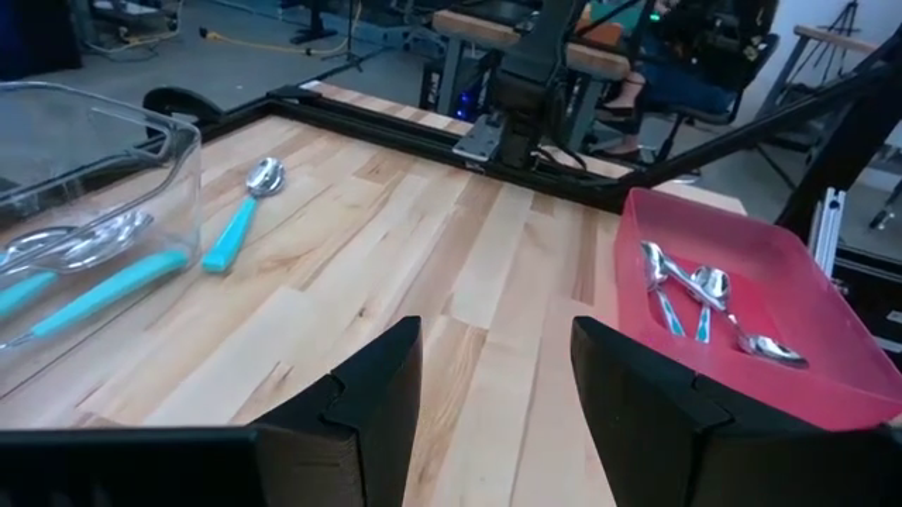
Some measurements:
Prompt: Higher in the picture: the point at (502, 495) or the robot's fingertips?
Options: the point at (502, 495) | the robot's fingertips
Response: the robot's fingertips

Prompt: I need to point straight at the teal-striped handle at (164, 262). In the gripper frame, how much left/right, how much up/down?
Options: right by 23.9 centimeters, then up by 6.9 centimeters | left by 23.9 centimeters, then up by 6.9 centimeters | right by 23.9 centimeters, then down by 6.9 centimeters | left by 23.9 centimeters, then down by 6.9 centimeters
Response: left by 23.9 centimeters, then down by 6.9 centimeters

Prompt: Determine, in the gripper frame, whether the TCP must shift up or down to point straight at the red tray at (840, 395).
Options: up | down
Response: down

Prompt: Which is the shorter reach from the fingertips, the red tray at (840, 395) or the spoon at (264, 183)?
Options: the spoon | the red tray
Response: the red tray

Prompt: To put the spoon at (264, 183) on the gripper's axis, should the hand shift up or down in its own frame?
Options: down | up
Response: down

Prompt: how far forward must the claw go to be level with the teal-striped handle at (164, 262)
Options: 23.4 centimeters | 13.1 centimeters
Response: 23.4 centimeters

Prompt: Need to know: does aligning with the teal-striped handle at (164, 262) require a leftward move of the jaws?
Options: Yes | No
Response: Yes

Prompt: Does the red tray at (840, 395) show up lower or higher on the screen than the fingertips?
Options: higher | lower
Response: lower

